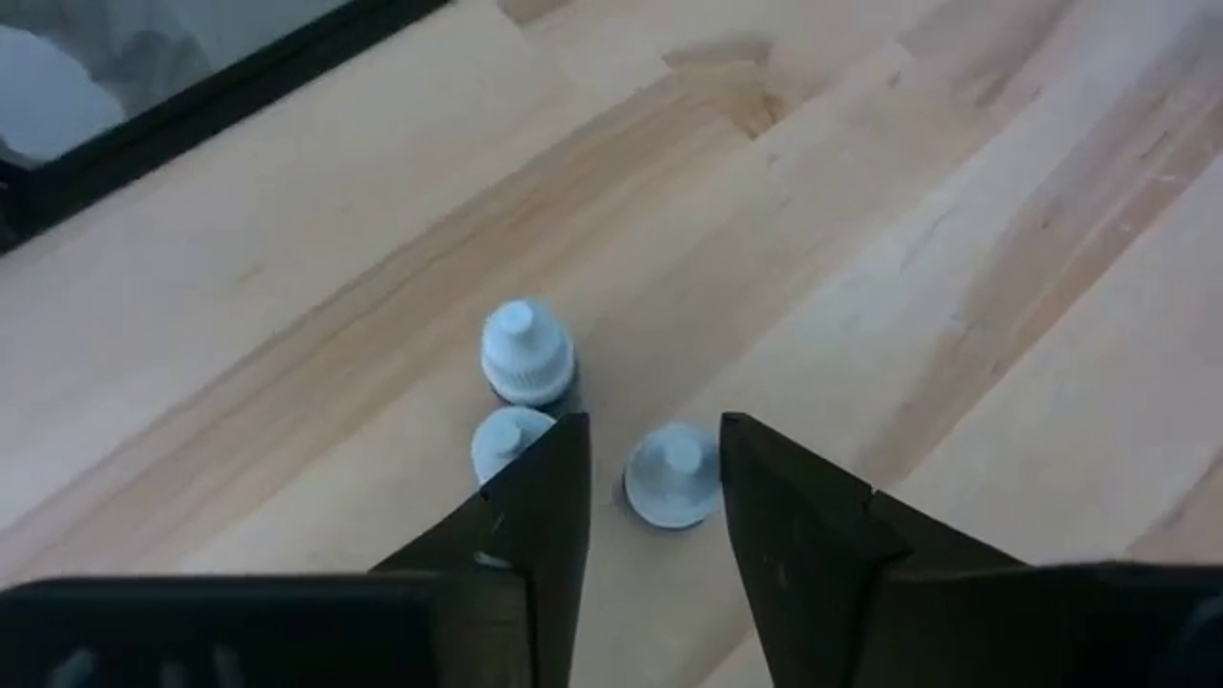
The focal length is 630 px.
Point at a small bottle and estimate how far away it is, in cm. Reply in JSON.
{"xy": [528, 360], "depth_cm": 10.9}
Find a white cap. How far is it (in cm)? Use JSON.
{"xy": [673, 486], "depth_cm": 12.2}
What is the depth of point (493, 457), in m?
0.11
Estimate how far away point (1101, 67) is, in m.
0.19
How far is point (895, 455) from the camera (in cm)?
14.5
